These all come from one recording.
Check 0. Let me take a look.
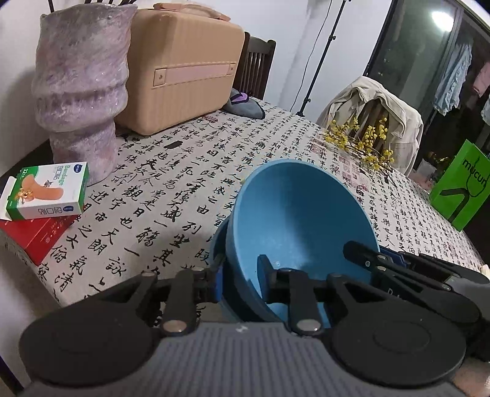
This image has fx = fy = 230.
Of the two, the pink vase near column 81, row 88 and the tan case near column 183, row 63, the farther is the tan case.
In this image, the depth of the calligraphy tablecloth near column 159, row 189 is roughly 31.4 centimeters.
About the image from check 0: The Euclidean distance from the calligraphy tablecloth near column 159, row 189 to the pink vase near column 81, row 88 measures 17.9 centimeters.
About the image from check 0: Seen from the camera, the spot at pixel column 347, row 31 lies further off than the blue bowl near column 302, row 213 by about 104.9 centimeters.
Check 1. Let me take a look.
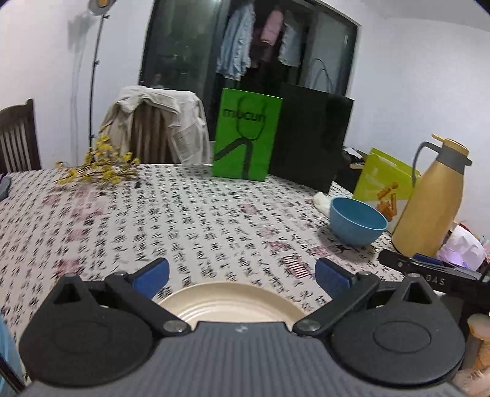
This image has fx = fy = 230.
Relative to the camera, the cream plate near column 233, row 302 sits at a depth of 28.1 centimeters.
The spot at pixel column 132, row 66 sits 147.6 centimeters from the camera.
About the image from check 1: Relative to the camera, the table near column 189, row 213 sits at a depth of 49.3 centimeters.
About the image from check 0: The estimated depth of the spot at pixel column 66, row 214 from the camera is 19.3 centimeters.
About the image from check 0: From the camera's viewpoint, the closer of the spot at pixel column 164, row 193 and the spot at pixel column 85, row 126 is the spot at pixel column 85, row 126.
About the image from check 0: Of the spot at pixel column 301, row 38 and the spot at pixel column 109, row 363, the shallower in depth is the spot at pixel column 109, row 363.
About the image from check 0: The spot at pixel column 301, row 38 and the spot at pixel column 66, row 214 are 191.9 centimeters apart.
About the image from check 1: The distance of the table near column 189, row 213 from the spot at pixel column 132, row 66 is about 170.7 centimeters.
